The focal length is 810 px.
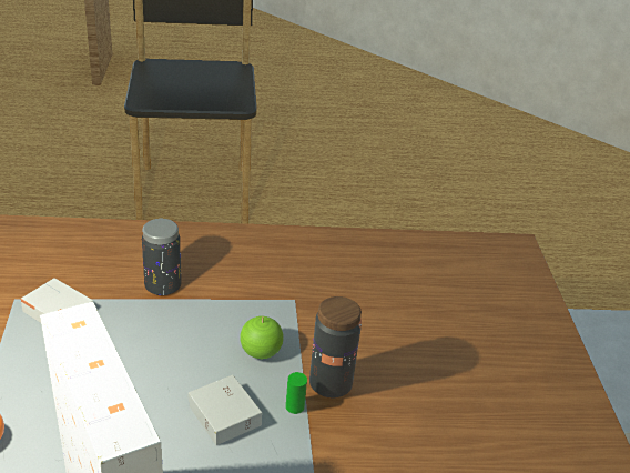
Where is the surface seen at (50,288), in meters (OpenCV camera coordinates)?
(-0.420, 0.082, 1.276)

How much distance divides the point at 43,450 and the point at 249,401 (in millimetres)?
277

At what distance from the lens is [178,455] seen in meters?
1.06

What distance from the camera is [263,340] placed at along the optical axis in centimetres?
118.6

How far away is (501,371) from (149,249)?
1.906ft

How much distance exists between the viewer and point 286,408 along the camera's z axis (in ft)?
3.75

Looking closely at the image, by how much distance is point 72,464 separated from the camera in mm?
901

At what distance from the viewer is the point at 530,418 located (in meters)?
1.17

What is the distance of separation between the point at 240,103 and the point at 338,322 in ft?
5.79

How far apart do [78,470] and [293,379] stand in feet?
1.13

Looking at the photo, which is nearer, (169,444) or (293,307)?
(169,444)

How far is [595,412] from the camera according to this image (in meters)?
1.19

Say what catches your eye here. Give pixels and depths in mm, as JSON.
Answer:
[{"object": "jar", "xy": [335, 346], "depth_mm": 1105}, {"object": "box", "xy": [224, 410], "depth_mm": 1099}, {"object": "cylinder", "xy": [296, 392], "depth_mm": 1114}]

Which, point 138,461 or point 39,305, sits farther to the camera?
point 39,305

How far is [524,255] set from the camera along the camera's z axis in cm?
149.8

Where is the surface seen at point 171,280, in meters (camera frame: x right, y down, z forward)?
(-0.234, 0.071, 1.308)

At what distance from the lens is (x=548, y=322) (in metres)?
1.35
